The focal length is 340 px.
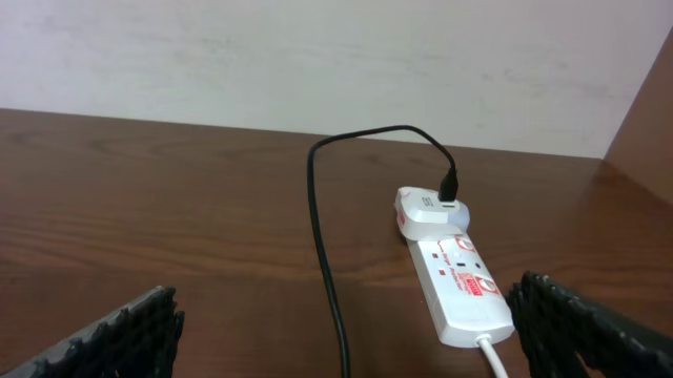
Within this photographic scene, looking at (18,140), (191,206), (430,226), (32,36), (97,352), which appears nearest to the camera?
(97,352)

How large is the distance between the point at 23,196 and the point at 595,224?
2.298 feet

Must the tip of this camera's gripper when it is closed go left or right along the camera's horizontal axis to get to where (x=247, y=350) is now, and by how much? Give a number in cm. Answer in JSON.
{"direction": "left", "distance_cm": 6.3}

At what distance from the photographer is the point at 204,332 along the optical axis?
26.0 cm

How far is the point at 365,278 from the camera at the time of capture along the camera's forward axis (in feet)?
1.059

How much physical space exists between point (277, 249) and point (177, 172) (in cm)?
20.0

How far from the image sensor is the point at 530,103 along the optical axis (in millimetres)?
603

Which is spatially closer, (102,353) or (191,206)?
(102,353)

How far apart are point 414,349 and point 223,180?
307mm

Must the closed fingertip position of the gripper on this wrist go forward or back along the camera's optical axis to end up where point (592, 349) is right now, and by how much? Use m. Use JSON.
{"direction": "back", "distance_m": 0.032}

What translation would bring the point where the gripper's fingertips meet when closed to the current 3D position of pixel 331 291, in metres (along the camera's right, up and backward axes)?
(-0.001, -0.058, -0.210)

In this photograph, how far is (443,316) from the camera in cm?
27.0

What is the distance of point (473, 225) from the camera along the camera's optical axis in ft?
1.370

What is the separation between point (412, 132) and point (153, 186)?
0.432m

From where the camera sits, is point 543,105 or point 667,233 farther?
point 543,105

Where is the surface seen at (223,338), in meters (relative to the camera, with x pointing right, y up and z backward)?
(-0.083, -0.115, -0.257)

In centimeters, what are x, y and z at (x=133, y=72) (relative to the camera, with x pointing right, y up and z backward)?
(-32.9, 18.8, -55.6)

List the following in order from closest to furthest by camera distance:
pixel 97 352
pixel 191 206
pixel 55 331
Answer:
1. pixel 97 352
2. pixel 55 331
3. pixel 191 206

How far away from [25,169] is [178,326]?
47.2 centimetres

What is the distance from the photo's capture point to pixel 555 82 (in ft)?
1.918

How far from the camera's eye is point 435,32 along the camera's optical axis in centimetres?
53.7

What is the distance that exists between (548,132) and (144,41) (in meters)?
0.718

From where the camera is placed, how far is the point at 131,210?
375 millimetres

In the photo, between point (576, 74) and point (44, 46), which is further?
point (576, 74)

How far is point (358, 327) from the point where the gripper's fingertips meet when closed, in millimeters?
199

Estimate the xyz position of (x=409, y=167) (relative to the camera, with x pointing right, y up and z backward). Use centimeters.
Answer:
(11.9, 3.1, -53.2)

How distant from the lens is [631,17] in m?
0.532
